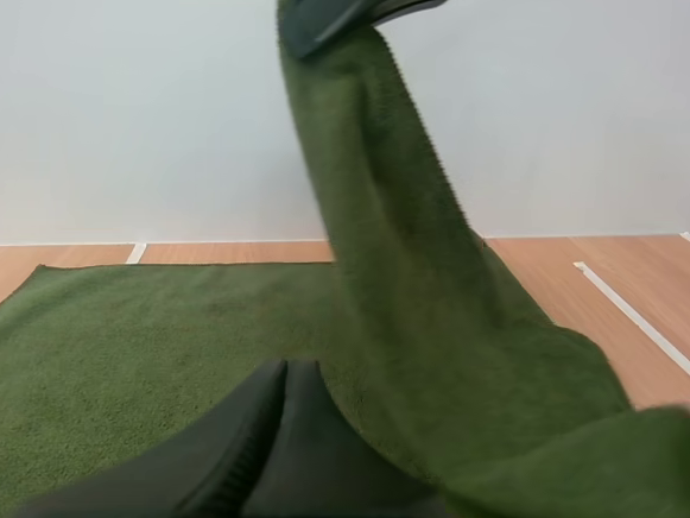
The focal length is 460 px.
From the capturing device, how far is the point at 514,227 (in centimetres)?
51.5

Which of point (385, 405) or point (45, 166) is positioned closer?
point (385, 405)

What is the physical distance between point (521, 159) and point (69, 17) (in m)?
0.430

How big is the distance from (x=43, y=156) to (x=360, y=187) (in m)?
0.360

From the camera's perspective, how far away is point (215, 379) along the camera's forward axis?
30.6 centimetres

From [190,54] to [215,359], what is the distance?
26.1cm

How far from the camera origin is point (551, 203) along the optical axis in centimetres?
50.4

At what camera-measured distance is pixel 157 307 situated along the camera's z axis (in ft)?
1.232

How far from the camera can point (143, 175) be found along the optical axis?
1.459 feet

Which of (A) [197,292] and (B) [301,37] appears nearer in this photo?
(B) [301,37]

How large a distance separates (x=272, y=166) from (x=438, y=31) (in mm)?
194

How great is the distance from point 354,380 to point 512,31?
33.4 centimetres

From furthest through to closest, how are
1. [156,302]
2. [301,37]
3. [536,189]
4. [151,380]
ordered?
[536,189]
[156,302]
[151,380]
[301,37]

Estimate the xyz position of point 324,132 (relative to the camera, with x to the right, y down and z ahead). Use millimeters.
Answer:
(-10, -61, 221)

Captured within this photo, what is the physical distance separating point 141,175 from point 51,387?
22.3 cm

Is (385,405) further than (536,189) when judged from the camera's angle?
No

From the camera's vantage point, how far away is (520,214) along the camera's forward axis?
1.662 ft

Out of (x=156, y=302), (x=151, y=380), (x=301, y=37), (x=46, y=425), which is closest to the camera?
(x=301, y=37)

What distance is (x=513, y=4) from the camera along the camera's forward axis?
0.399 metres

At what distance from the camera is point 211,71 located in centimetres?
40.4

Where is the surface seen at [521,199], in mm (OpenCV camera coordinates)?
(190, -64, 497)

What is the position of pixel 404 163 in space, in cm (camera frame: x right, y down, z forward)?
(2.9, -4.7, 22.8)

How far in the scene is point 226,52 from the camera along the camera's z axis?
0.397 m
